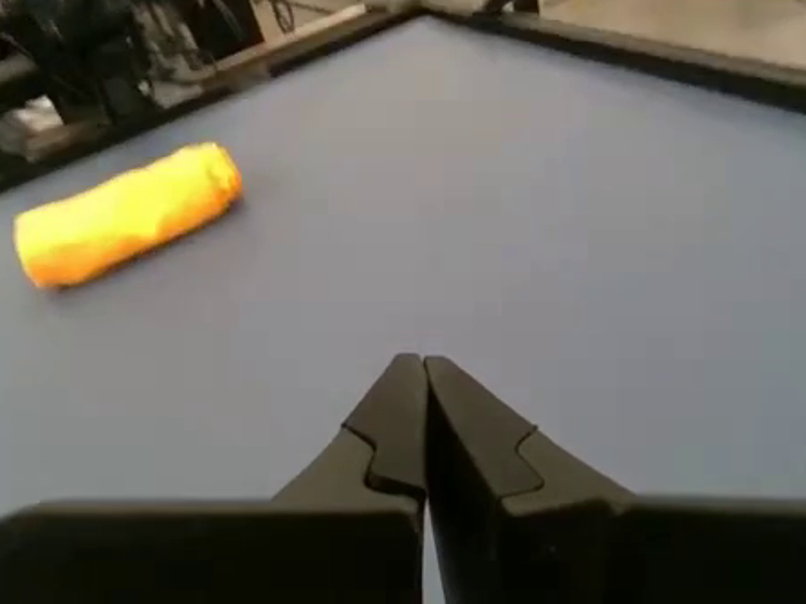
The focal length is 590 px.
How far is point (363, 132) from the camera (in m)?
0.49
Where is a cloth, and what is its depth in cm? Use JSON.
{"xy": [82, 233], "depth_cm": 41.2}
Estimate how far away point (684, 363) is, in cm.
21.0
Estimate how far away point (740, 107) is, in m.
0.35
